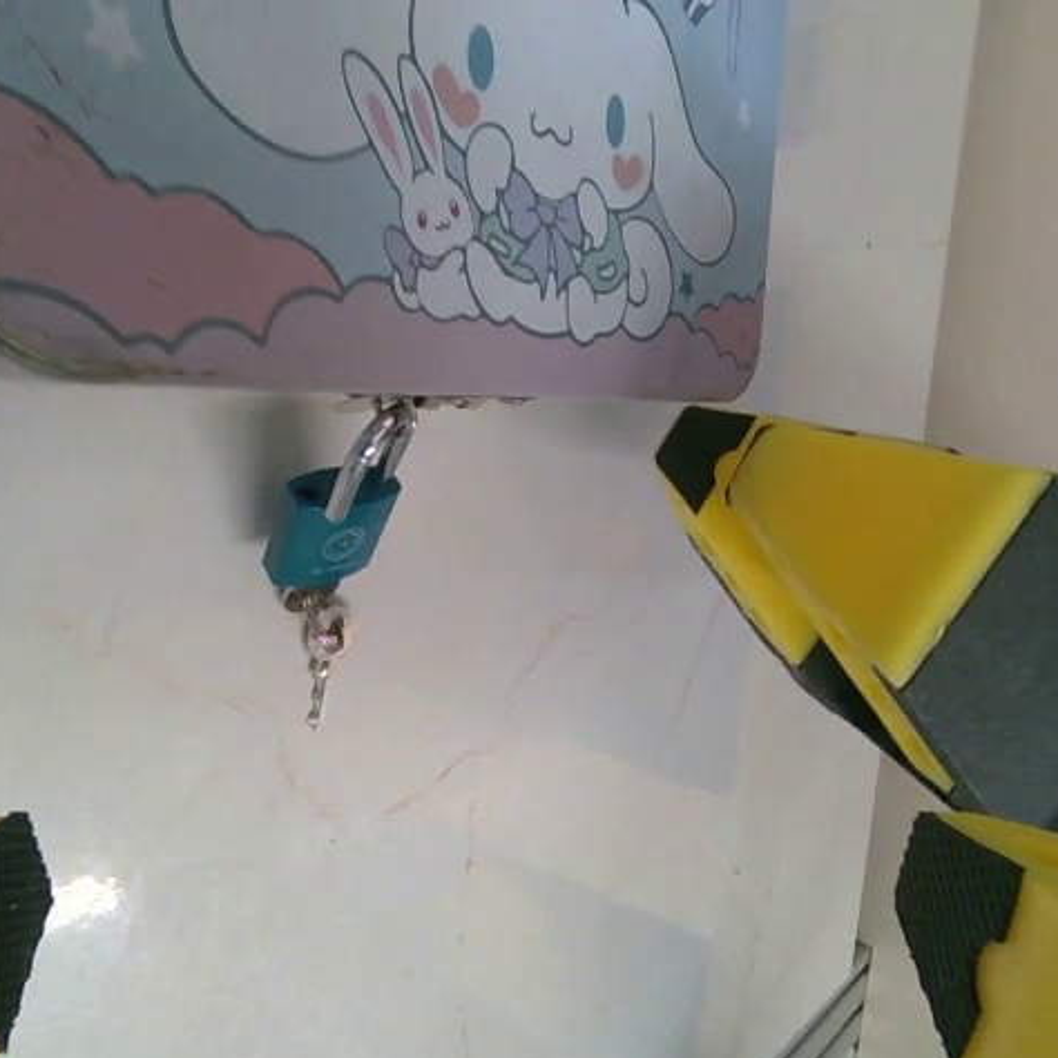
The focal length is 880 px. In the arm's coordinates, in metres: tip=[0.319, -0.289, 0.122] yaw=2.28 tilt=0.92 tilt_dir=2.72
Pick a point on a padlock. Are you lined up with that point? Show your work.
Padlock: pixel (329, 536)
Going straight down, the gripper lands at: (39, 682)
Offset right in the image ≈ 0.049 m
Offset up in the image ≈ 0.024 m
Image right, in the arm's axes = (cos(yaw), sin(yaw)) = (cos(2.28), sin(2.28)) = (-0.651, 0.759)
Image up, in the arm's axes = (-sin(yaw), cos(yaw)) = (-0.759, -0.651)
Move = offset right × image right + offset up × image up = 0.049 × (-0.651, 0.759) + 0.024 × (-0.759, -0.651) = (-0.050, 0.022) m
Target = tip + move = (0.319, -0.289) + (-0.050, 0.022) = (0.269, -0.267) m
Distance to move = √((-0.050)² + 0.022²) = 0.055 m
Lined up (within 0.02 m)? 0.055 ≥ 0.02, so no
